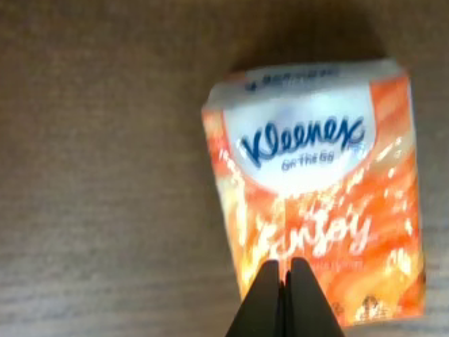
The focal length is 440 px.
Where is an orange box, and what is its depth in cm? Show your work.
Pixel: (310, 123)
Edge pixels: (221, 202), (417, 187)
Size in the image = √((417 − 221)² + (202 − 187)²) = 197 px
Physical size ≈ 5.2 cm
Distance = focal length × physical size ÷ size in the image = 440 × 5.2 ÷ 197 = 11.6 cm
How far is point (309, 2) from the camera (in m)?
0.125
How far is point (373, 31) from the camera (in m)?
0.127
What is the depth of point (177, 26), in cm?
12.7
